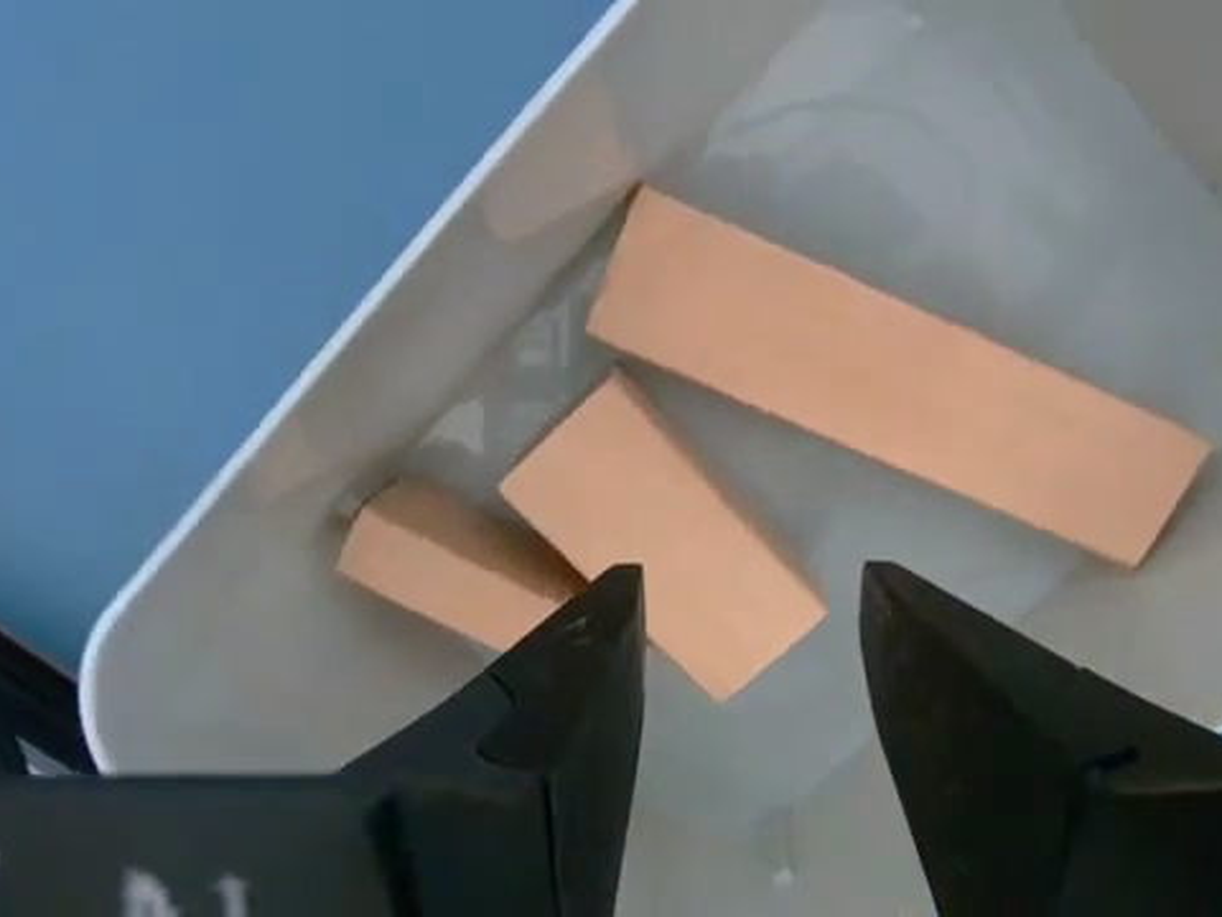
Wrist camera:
Grasp planning: width of the tan bar near 744,317? Use a full sentence.
Answer: Side to side, the width of the tan bar near 744,317 is about 2.8 centimeters.
What is the true length of the tan bar near 744,317, not its size in pixels? Use a full sentence.
Answer: Based on the photo, the length of the tan bar near 744,317 is estimated at 11.6 centimeters.
